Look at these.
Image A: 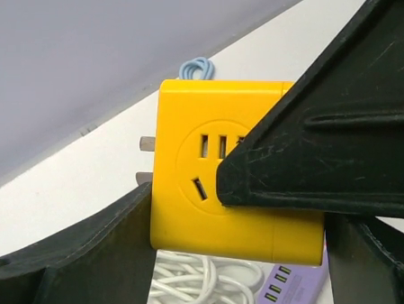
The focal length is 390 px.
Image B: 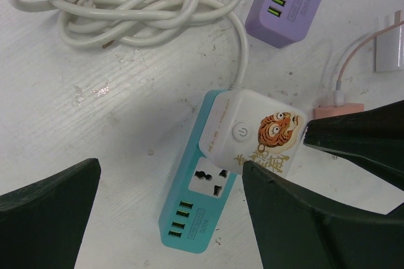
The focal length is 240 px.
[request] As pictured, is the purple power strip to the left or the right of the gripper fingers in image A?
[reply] Right.
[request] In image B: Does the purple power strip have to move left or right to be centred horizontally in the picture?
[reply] Left.
